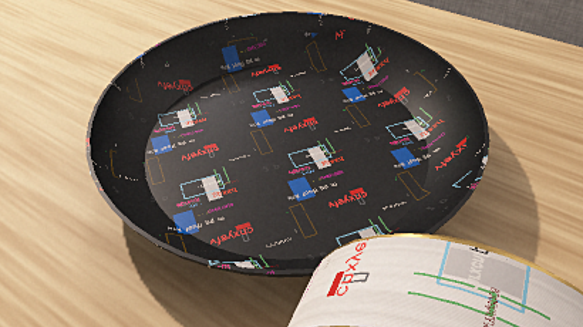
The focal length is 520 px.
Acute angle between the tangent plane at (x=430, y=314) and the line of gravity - 78°
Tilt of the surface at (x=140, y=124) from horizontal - 39°
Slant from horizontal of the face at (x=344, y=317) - 38°
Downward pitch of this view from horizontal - 45°
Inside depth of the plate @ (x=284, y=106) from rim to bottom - 2.3 centimeters
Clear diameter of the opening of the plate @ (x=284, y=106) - 18.2 centimeters
